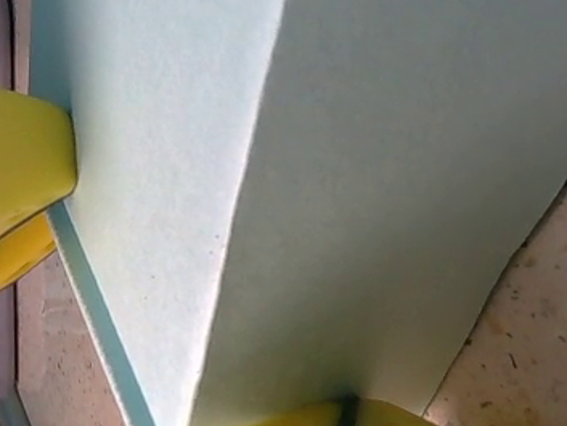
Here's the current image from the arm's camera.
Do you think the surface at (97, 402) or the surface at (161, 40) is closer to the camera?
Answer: The surface at (161, 40).
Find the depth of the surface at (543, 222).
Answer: Approx. 7.6 centimetres.
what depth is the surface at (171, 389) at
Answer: Approx. 8.2 centimetres.
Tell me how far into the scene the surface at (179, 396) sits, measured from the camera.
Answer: Approx. 8.0 centimetres.
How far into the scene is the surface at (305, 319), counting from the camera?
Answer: Approx. 7.2 centimetres.
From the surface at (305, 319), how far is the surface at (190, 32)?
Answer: Approx. 3.4 centimetres.
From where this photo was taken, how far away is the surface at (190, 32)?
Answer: Approx. 6.5 centimetres.
